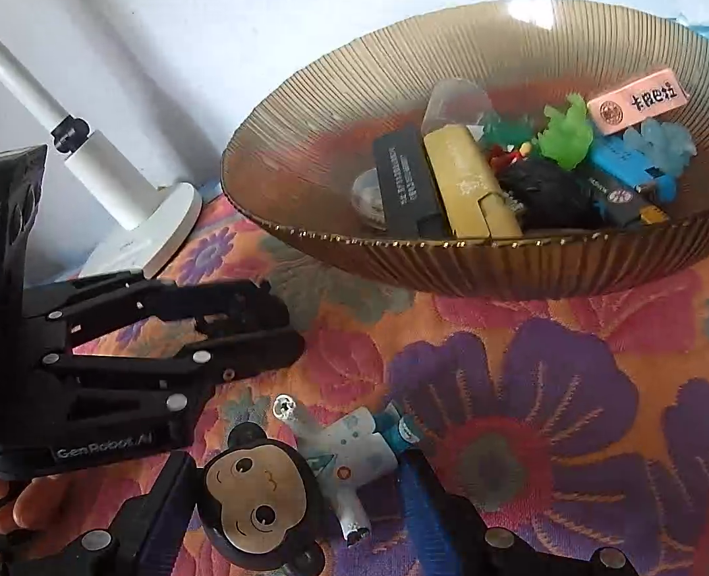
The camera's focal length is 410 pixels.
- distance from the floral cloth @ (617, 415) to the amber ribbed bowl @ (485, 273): 6.9 centimetres
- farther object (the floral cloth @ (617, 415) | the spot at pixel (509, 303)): The spot at pixel (509, 303)
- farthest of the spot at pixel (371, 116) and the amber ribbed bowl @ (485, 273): The spot at pixel (371, 116)
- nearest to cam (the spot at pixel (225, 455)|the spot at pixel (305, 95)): The spot at pixel (225, 455)
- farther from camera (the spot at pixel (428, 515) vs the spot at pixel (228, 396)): The spot at pixel (228, 396)
